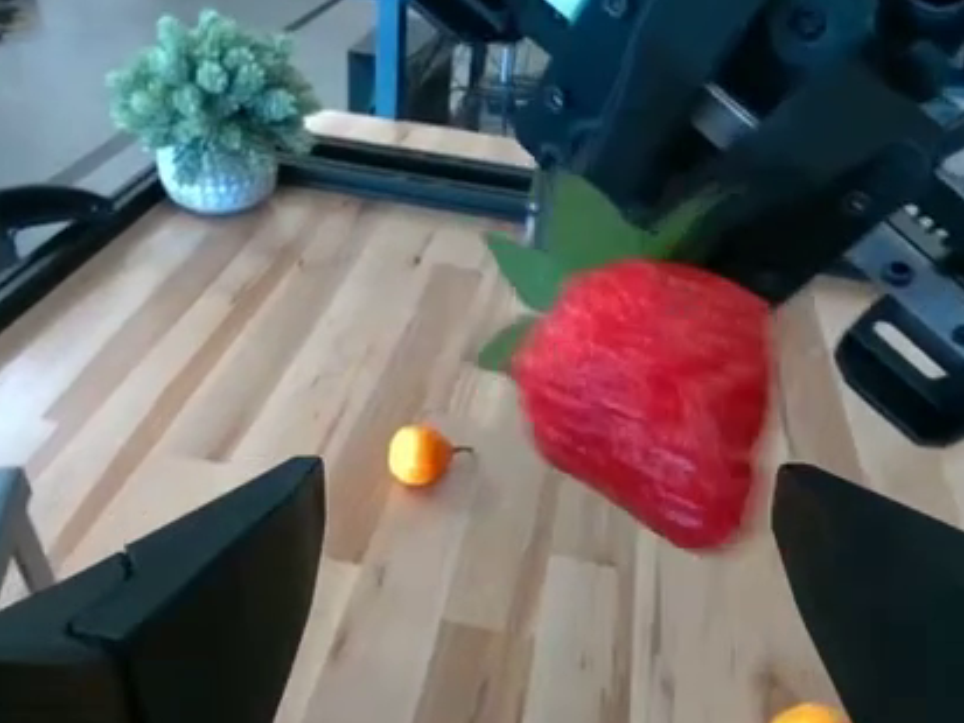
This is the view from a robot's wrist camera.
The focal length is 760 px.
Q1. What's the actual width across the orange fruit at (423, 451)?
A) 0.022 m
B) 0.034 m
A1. B

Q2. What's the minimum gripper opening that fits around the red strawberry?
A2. 0.027 m.

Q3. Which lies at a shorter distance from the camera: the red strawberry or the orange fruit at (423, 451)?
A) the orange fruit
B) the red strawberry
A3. B

